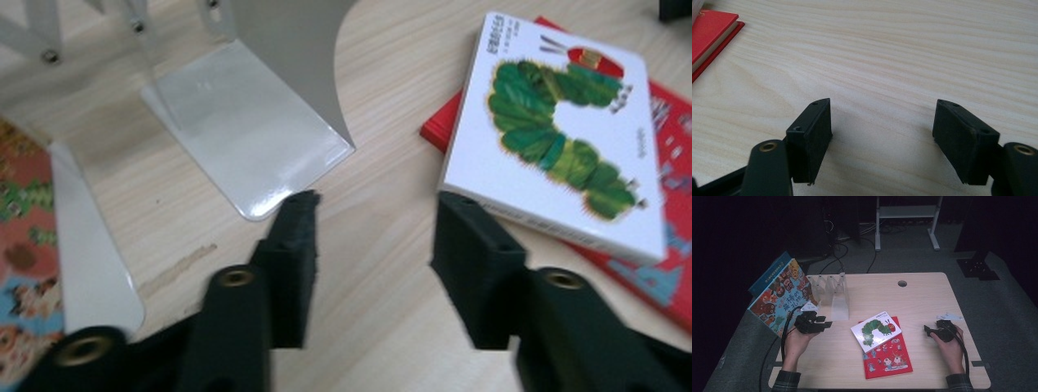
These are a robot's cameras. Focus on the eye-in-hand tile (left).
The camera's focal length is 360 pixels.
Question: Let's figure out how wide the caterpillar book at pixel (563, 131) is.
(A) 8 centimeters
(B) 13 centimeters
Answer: B

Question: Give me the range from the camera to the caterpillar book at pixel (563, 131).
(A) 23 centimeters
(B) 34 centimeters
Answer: A

